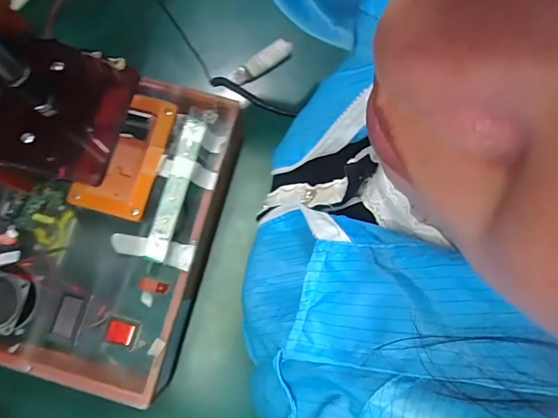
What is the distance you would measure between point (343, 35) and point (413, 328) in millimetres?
284

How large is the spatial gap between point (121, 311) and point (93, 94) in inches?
7.74

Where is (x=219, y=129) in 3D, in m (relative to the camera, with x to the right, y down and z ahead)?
(-0.062, -0.081, 0.413)

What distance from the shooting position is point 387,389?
0.181m

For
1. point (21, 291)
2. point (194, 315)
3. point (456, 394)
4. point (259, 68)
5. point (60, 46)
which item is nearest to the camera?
point (456, 394)

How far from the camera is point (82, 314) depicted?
1.224 feet

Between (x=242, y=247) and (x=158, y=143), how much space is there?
160 mm

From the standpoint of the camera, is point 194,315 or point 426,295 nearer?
point 426,295

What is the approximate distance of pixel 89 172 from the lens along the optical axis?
1.248 ft

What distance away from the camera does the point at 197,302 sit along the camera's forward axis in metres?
0.461

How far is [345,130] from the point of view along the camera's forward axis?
278mm

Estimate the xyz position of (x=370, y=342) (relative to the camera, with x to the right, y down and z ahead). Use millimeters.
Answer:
(43, 63, 197)

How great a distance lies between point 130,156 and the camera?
0.397 metres

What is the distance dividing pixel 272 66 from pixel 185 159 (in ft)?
0.720

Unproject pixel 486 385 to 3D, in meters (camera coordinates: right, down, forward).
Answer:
(0.079, 0.067, 0.163)

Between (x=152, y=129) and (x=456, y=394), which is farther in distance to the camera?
(x=152, y=129)

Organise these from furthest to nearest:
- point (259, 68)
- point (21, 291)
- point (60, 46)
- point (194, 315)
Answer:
point (259, 68)
point (194, 315)
point (21, 291)
point (60, 46)

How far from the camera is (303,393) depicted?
24.5 centimetres

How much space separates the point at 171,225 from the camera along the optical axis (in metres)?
0.364

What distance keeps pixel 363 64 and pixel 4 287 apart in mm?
374

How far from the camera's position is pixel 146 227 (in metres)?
0.393

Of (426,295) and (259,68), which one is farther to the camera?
(259,68)

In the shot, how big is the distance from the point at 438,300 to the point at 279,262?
13.4 cm
